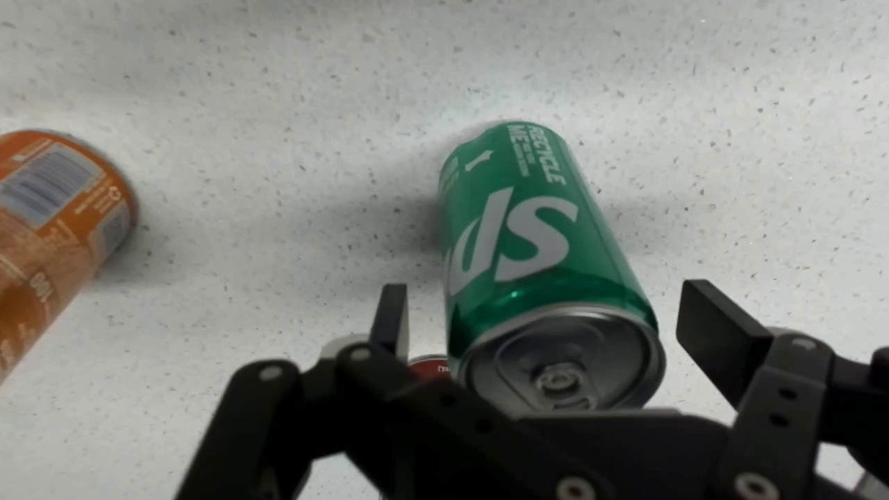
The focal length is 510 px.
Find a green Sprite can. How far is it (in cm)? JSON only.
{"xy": [553, 346], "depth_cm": 12.9}
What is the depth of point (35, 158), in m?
0.181
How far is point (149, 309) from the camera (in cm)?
25.4
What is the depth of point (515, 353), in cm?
13.0
